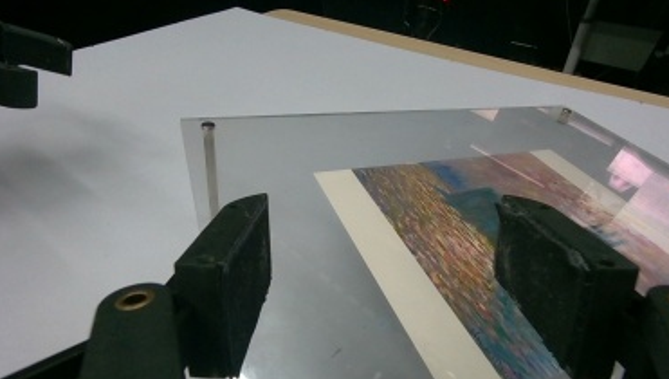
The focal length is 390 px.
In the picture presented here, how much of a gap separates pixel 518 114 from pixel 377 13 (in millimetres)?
1899

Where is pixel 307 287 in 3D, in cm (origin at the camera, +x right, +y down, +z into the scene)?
(-1.5, 5.6, 22.4)

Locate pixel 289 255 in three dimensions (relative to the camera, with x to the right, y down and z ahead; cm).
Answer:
(-2.7, 4.0, 24.1)

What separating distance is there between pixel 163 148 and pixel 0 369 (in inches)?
7.56

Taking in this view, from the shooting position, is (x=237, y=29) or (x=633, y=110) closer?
(x=633, y=110)

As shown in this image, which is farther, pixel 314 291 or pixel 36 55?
pixel 36 55

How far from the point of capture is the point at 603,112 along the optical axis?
36.3cm

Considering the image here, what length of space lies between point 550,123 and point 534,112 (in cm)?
2.2

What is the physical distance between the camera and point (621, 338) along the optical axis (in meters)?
0.069

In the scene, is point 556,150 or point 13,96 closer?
point 13,96

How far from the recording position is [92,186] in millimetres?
301

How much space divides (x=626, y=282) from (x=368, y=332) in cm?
15.0

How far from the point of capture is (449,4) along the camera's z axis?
1950mm

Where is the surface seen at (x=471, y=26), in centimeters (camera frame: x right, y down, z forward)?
(70.1, -83.3, 198.3)

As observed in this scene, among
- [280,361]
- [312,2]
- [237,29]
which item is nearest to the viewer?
[280,361]

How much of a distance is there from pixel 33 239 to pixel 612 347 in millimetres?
312

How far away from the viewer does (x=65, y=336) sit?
20.4cm

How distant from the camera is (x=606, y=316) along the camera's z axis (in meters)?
0.069

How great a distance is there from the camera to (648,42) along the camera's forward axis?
4.224 ft

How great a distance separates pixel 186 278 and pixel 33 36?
0.299 meters

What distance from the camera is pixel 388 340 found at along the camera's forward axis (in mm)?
197

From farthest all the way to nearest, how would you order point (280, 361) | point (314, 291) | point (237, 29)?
point (237, 29)
point (314, 291)
point (280, 361)

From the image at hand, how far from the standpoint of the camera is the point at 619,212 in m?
0.260
